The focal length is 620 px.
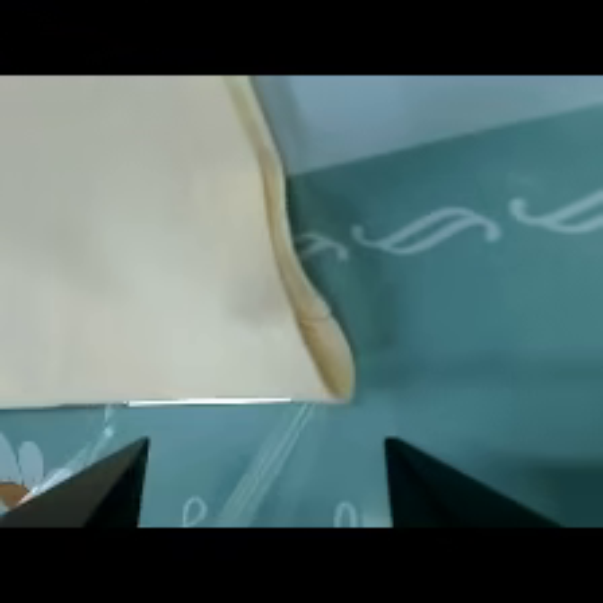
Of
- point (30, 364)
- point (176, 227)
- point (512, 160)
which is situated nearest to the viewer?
point (512, 160)

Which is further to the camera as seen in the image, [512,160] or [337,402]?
[337,402]

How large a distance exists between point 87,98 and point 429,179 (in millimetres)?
96

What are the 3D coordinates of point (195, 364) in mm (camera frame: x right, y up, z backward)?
(-24, -11, -219)

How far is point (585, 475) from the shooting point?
0.572 feet

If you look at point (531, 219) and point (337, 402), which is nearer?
point (531, 219)

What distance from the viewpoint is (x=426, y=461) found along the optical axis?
17.4cm

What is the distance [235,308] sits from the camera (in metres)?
0.19

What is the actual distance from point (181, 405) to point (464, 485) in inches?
4.57

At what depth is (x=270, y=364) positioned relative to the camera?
20.3cm

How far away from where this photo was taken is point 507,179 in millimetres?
138

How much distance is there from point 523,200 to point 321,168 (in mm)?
48

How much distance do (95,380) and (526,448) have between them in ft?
0.53

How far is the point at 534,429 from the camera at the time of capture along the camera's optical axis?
0.17m

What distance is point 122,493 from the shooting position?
167mm

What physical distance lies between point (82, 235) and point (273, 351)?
7.4 cm

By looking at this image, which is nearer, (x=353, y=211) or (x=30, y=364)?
(x=353, y=211)

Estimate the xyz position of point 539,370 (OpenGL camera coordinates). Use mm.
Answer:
(73, -9, -163)

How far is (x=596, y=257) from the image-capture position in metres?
0.14

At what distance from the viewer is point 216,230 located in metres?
0.18

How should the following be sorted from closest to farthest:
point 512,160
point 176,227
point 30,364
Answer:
1. point 512,160
2. point 176,227
3. point 30,364

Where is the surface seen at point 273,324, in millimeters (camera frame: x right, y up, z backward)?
(4, 3, -192)

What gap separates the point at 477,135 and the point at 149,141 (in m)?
0.09
